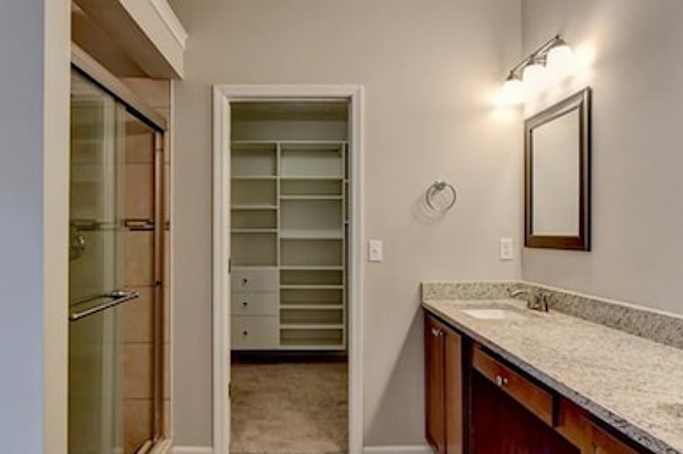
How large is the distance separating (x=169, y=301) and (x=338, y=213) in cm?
268

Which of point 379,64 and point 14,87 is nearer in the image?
point 14,87

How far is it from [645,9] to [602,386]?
1.40 m

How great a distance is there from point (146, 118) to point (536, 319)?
2.05 meters

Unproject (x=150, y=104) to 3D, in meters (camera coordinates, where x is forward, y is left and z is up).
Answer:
(2.64, 1.06, 0.67)

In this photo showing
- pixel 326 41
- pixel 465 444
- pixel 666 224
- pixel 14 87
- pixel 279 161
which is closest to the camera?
pixel 14 87

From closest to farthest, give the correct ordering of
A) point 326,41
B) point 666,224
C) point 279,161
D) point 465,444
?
point 666,224, point 465,444, point 326,41, point 279,161

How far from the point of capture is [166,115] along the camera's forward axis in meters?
2.66

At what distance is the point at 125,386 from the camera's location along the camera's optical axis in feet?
7.45

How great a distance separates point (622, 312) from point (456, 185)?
3.62ft

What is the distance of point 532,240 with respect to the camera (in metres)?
2.68

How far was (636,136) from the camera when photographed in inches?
76.3

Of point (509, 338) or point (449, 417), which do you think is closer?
point (509, 338)

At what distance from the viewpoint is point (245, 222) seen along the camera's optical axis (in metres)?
4.98

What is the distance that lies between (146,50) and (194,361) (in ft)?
5.34

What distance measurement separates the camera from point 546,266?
2.57 metres

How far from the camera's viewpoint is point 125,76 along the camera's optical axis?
103 inches

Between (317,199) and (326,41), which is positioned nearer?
(326,41)

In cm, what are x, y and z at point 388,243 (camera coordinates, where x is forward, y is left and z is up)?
(278, -25, -9)

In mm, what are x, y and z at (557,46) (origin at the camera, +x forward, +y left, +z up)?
(2333, -954, 809)

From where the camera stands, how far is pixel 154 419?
2.57m

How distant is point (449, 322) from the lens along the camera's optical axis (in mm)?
2269

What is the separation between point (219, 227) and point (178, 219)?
9.2 inches
